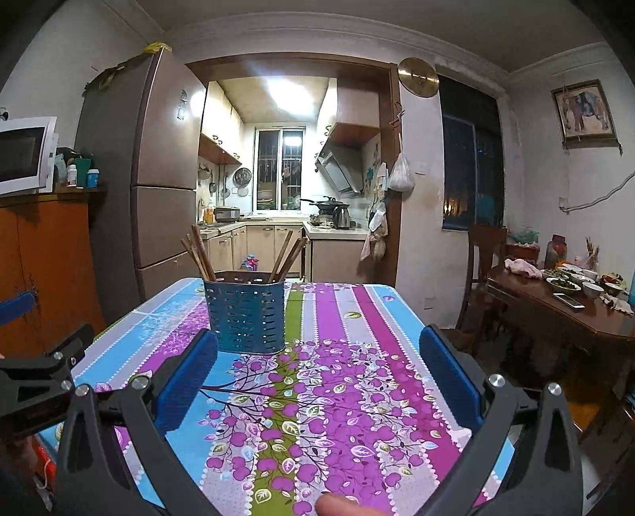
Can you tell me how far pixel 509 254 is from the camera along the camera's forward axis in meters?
1.58

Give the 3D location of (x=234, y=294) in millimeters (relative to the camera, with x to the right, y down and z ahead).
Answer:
(-145, 54, 398)

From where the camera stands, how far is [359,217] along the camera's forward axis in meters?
2.54

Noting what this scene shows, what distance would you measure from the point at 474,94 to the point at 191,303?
261.2 centimetres

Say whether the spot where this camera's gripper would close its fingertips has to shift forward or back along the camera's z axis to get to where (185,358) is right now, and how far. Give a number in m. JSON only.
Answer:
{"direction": "back", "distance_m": 0.047}

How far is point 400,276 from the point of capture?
165.6 cm

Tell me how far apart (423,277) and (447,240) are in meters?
0.34

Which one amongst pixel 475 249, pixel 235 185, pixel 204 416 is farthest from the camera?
pixel 235 185

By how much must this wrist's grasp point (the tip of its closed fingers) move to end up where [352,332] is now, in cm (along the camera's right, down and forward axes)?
(7.3, 11.9, 39.5)

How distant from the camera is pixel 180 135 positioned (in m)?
1.01

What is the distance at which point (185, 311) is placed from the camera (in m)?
0.57

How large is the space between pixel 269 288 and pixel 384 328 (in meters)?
0.29

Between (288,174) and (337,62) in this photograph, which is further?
(288,174)

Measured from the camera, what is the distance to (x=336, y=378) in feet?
1.22

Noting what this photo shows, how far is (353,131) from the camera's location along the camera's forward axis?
185.5 cm

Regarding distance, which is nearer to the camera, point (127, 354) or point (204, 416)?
point (204, 416)

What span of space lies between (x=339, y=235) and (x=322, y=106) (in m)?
1.82

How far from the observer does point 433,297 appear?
1742 mm

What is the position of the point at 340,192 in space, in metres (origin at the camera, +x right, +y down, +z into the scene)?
(0.262, -0.860, 2.892)

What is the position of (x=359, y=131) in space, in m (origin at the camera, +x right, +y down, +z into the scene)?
(0.338, -1.111, 1.829)

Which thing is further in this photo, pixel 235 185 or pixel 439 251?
pixel 235 185

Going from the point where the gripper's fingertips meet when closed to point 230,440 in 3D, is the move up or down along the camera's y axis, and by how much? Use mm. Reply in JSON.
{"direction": "down", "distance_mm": 186}

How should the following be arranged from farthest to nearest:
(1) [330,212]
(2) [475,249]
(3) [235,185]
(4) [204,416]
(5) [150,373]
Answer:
1. (3) [235,185]
2. (1) [330,212]
3. (2) [475,249]
4. (5) [150,373]
5. (4) [204,416]

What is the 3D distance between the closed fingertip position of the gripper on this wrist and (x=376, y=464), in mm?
222

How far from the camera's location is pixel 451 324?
1.83 meters

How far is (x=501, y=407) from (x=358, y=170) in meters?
2.55

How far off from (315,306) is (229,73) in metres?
1.85
